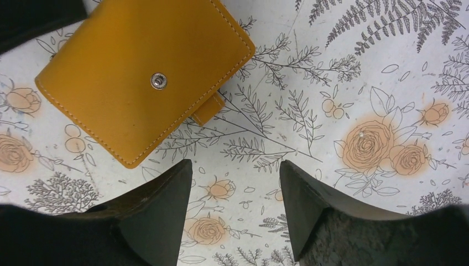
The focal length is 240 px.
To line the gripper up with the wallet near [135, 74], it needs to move 5 cm to the left.
